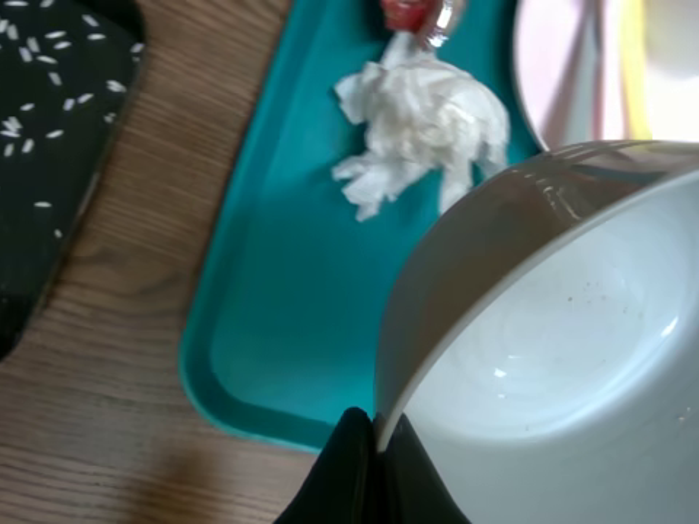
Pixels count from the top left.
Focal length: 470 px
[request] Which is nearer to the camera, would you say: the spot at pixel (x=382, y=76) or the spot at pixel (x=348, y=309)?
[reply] spot at pixel (x=382, y=76)
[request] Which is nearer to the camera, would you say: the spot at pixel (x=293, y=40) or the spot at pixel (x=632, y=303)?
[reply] spot at pixel (x=632, y=303)
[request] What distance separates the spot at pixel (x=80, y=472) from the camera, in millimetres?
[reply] 272
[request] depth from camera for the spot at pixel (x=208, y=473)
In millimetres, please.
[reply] 286
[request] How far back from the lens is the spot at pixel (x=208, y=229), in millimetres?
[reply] 264
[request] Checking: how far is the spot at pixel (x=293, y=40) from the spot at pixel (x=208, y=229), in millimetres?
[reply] 109
